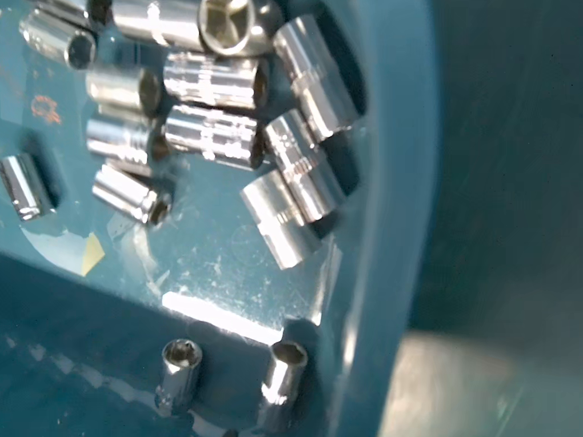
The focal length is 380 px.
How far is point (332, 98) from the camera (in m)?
0.094
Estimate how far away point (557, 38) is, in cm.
8.1
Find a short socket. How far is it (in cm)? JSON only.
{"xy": [220, 82], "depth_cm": 10.4}
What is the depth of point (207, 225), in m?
0.126
